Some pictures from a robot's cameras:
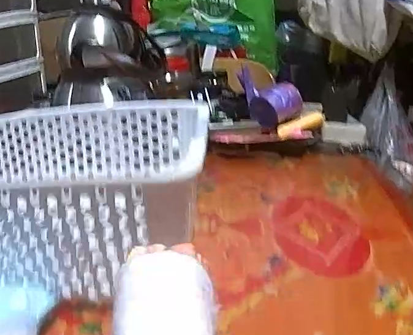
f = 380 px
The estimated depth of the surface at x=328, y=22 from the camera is 79 cm.
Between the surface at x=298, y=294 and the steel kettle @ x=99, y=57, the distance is 38 cm.
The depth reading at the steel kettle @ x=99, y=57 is 47 cm.
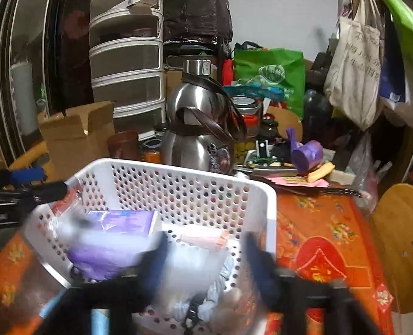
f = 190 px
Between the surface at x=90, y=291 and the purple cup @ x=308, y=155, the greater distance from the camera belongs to the purple cup @ x=308, y=155.
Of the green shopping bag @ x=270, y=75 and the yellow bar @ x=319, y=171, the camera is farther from the green shopping bag.
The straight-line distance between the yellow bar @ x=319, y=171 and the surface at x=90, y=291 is 51 cm.
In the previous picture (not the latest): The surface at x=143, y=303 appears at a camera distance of 11 cm.
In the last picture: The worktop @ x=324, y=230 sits 31 cm from the camera.
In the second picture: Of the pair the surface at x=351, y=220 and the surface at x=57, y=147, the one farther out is the surface at x=57, y=147.
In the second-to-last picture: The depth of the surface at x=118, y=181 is 22 cm.
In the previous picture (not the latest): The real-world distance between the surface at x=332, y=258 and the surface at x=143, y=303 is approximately 28 cm.
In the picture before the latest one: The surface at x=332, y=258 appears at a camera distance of 35 cm.
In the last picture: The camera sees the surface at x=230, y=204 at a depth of 27 cm.
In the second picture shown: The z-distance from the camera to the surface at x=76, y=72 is 82 cm.
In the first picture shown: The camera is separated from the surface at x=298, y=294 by 30 cm.
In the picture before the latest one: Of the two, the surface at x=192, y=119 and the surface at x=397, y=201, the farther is the surface at x=397, y=201.
